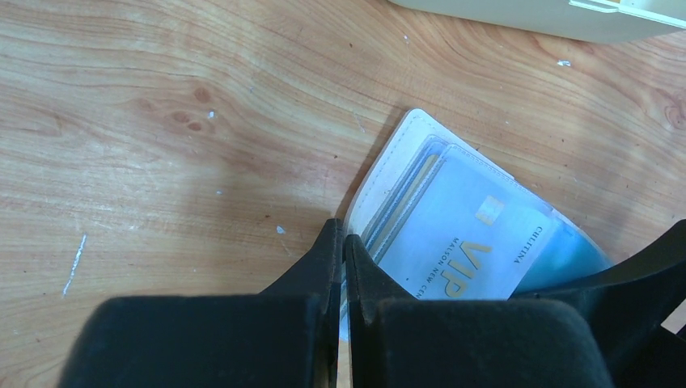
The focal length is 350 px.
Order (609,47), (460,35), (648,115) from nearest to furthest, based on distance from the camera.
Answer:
(460,35) < (609,47) < (648,115)

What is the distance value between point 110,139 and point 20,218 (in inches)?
1.45

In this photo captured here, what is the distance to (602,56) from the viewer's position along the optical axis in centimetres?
19.3

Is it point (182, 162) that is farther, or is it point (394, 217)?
point (394, 217)

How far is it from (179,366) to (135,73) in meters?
0.115

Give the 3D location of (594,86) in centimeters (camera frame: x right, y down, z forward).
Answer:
(13.8, -6.2, 19.5)

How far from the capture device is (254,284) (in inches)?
5.64

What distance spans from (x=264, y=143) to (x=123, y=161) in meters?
0.048

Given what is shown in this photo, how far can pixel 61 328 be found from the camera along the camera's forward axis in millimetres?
121

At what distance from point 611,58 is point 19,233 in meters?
0.284

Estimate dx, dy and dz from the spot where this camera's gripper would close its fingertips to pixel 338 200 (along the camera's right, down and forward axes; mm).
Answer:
(-4, -17, 1)

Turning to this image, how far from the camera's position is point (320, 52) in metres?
0.136

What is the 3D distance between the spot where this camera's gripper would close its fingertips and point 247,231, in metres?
0.042

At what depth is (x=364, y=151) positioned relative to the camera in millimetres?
150

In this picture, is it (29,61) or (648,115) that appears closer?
(29,61)

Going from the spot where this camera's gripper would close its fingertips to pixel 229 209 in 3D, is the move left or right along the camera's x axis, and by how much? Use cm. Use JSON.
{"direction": "left", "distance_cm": 4.5}

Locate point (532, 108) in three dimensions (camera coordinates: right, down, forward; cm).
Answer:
(9.6, -4.6, 18.1)

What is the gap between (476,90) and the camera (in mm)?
166

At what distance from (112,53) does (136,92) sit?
0.013 metres

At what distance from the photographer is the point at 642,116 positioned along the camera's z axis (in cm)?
21.6

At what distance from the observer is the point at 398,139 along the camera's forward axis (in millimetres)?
152

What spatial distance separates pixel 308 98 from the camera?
137mm

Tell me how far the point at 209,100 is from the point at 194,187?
3.2 cm

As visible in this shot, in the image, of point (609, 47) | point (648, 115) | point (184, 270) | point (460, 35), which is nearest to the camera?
point (184, 270)

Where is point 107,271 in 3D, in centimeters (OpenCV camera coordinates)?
(-8.6, 2.6, 12.3)

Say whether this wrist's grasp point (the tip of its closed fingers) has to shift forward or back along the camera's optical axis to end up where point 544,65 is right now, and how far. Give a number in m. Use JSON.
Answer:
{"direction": "forward", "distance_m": 0.029}

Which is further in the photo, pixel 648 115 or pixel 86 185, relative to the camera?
pixel 648 115
